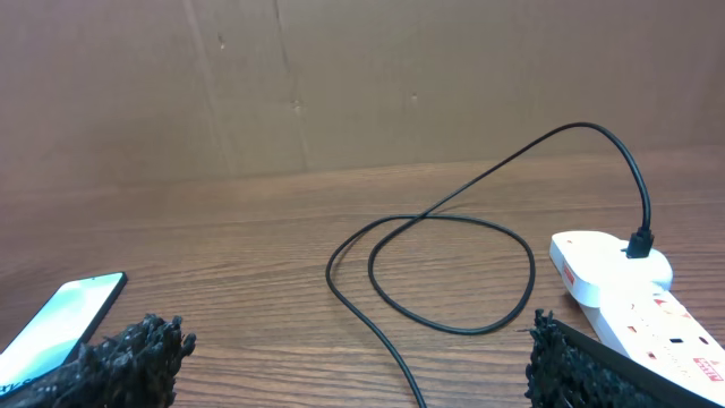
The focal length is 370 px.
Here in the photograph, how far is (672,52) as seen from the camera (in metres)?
0.513

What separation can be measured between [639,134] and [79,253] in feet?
2.777

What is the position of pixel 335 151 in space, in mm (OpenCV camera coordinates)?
(-41, -87, 635)

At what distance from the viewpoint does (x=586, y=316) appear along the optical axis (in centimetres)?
31.0

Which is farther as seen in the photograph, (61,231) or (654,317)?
(61,231)

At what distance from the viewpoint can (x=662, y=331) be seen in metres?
0.260

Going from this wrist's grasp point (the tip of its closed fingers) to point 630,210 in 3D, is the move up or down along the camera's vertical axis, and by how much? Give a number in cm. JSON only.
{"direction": "up", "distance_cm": 2.5}

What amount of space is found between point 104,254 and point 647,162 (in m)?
0.781

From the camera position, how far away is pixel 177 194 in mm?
642

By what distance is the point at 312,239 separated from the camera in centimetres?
46.5

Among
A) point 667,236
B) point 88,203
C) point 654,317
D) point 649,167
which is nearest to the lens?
point 654,317

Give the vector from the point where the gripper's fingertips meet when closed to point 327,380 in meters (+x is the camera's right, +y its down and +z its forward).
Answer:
(-0.024, 0.105, 0.192)

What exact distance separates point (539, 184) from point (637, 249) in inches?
9.96

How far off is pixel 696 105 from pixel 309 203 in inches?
23.29

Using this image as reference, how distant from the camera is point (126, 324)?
0.369m

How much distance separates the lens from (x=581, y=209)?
0.451m

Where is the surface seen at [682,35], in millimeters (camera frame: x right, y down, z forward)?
(445, -229, 502)

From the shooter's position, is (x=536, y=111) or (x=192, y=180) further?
(x=192, y=180)

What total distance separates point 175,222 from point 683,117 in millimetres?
784

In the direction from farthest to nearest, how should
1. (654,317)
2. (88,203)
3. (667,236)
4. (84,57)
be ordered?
(88,203) → (84,57) → (667,236) → (654,317)

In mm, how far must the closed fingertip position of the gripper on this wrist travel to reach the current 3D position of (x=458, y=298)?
274

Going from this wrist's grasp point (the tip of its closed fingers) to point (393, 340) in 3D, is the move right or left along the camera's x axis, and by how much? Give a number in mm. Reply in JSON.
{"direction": "right", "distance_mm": 29}

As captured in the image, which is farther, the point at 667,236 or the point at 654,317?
the point at 667,236

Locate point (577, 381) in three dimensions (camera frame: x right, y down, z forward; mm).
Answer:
(46, 38, 77)

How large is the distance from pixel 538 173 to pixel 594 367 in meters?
0.528

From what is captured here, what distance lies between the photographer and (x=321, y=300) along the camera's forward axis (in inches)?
14.41

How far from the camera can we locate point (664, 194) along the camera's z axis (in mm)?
456
